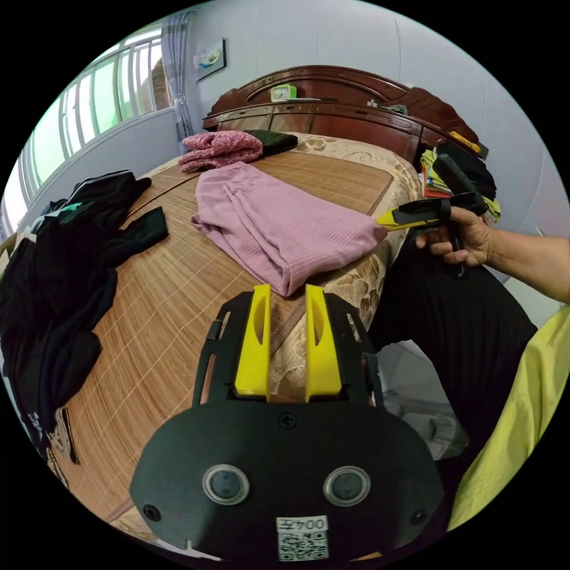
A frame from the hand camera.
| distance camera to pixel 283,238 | 13.4in |
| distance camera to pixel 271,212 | 16.2in |
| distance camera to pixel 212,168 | 30.3in |
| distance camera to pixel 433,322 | 11.1in |
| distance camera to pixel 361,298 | 12.8in |
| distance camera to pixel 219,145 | 25.3in |
